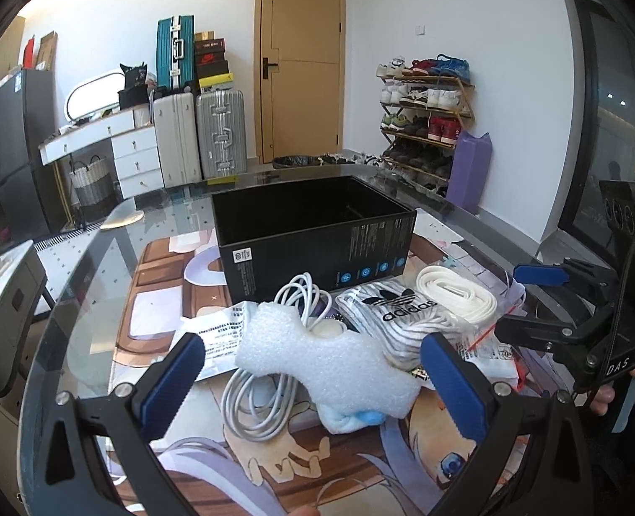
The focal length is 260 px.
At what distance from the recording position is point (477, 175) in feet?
4.12

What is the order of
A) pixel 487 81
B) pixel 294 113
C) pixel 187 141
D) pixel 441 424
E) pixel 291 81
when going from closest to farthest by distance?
pixel 441 424, pixel 487 81, pixel 187 141, pixel 291 81, pixel 294 113

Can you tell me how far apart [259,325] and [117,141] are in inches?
77.23

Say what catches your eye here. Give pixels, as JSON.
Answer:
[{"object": "black box", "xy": [311, 228]}]

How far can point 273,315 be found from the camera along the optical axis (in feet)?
0.42

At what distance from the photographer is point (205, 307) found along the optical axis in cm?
22.0

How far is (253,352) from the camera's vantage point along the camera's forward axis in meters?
0.12

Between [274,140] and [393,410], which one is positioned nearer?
[393,410]

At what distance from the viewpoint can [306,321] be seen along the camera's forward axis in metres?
0.17

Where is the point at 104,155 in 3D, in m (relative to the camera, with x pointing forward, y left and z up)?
(1.378, 1.658, 0.809)

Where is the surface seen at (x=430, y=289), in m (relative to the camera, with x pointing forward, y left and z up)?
(0.214, -0.101, -0.028)

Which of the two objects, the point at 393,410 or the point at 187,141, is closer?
the point at 393,410

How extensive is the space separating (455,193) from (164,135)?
6.346 feet

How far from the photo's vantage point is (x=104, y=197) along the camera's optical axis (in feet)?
4.63

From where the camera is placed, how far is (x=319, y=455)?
0.12 m

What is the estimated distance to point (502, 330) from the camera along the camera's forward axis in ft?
0.41

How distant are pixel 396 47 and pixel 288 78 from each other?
1032 mm

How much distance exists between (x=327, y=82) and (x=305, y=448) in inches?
109.21
